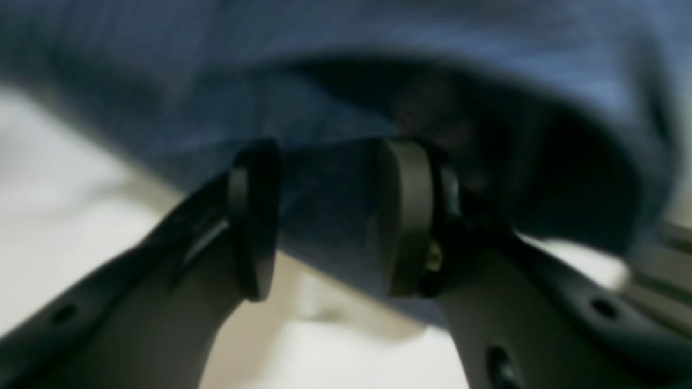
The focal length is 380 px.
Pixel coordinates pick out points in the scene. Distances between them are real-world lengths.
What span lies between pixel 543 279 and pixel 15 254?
0.17 meters

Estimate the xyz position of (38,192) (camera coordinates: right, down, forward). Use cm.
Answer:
(-11.2, -0.1, 13.5)

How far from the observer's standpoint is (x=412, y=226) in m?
0.09

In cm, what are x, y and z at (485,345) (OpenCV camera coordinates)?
(2.8, 3.1, 7.8)

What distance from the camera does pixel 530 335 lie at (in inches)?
2.59

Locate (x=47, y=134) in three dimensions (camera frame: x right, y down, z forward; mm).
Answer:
(-107, -22, 132)

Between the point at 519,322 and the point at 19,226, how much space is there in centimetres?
16.5

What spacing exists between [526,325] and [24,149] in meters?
0.17

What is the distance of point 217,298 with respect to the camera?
8.8 centimetres

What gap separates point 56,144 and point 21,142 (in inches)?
0.45

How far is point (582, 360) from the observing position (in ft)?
0.18

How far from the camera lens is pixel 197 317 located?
81 mm

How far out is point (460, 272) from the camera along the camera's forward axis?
0.09 meters

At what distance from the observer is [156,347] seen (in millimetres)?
68

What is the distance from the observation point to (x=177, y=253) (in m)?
0.07

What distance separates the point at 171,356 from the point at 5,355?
0.03 m

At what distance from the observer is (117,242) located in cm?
14.2
